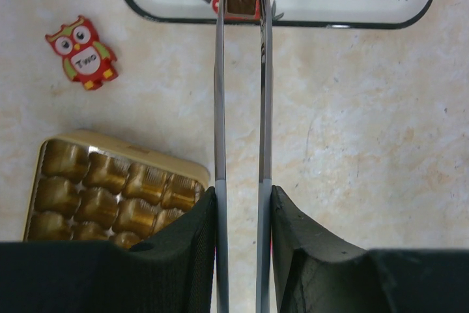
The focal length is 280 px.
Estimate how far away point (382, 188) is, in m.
0.39
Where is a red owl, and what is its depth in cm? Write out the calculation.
Pixel: (87, 57)
Edge pixels: (63, 66), (102, 43)
Apparent span = sqrt((102 - 63)**2 + (66 - 43)**2) = 45 px
Actual span ~ 5.1 cm
Depth = focal length * actual span / apparent span = 280 * 5.1 / 45 = 31.7 cm
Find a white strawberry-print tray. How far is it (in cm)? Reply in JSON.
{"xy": [314, 13], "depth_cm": 32.9}
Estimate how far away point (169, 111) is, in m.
0.34
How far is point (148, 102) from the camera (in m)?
0.34
